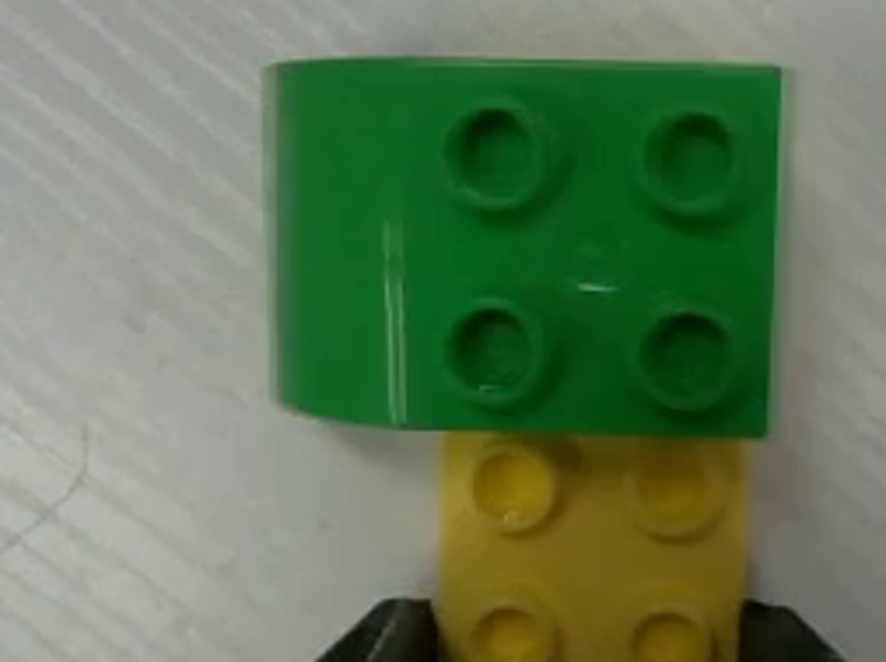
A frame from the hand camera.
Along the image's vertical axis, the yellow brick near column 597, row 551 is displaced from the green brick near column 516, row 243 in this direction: down.
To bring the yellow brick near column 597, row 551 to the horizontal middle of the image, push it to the left.
